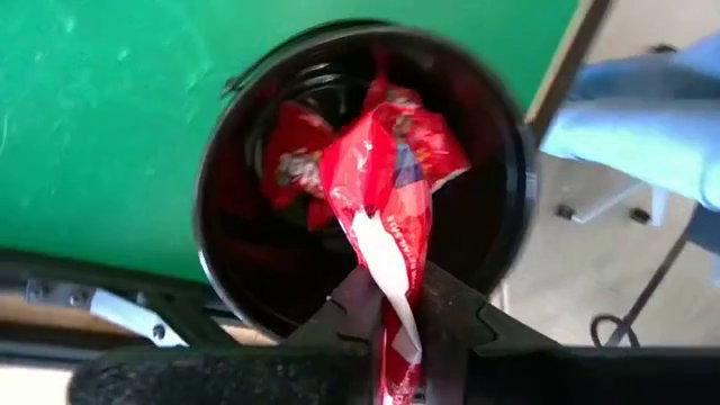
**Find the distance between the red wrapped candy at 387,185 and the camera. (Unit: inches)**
It's 3.2 inches away.

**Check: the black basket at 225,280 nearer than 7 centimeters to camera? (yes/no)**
no

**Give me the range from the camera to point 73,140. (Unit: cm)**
Approximately 21.5 centimeters.

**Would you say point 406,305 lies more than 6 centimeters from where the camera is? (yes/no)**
yes

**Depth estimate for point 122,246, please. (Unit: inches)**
It's about 9.6 inches away.

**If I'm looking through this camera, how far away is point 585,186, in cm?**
I'd estimate 137.0 centimeters.

